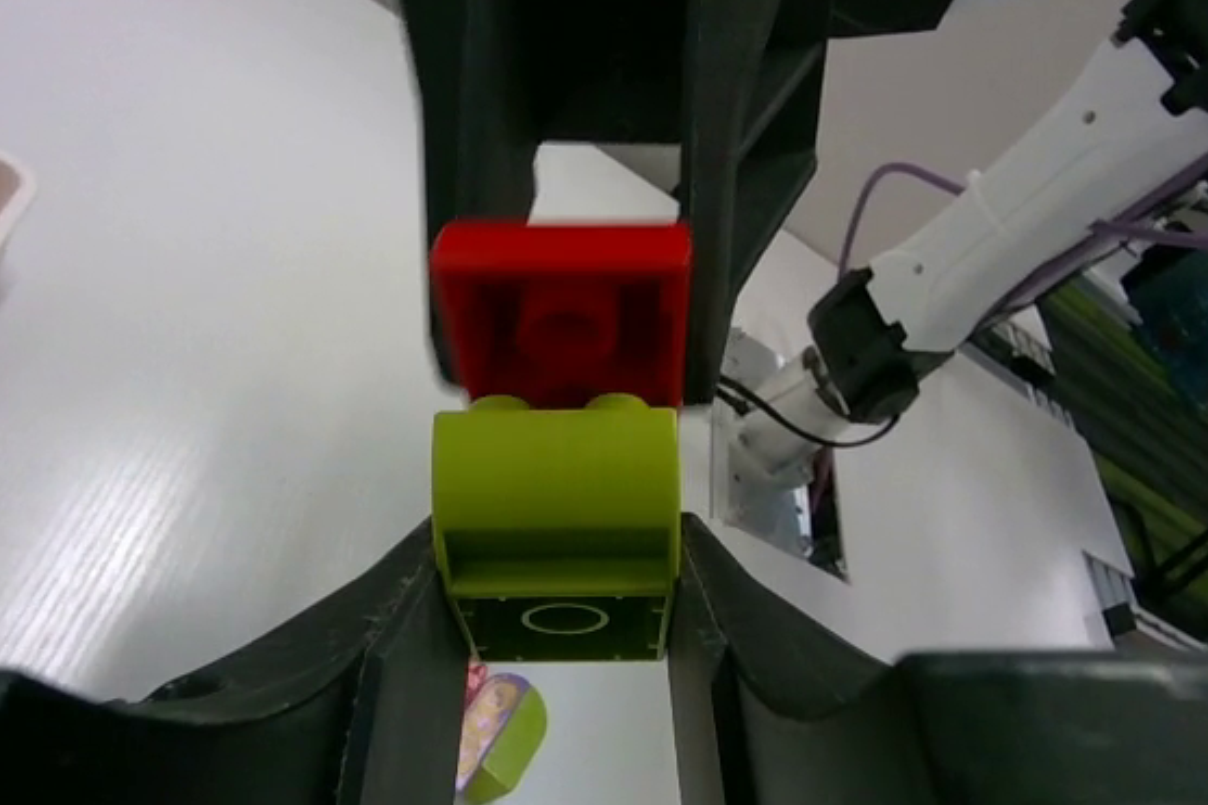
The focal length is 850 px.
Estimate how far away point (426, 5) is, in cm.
12.9
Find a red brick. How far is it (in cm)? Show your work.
Position in the image: (562, 311)
Edge pixels: (440, 311), (685, 317)
Apparent span = √((685 - 440)² + (317 - 311)²) = 245 px
Physical span ≈ 3.2 cm
Depth = focal length · physical span / apparent span = 850 · 3.2 / 245 = 11.1 cm
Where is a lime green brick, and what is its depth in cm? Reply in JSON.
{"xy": [556, 534], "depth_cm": 11.4}
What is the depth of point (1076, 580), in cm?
86.2
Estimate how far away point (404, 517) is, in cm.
44.5
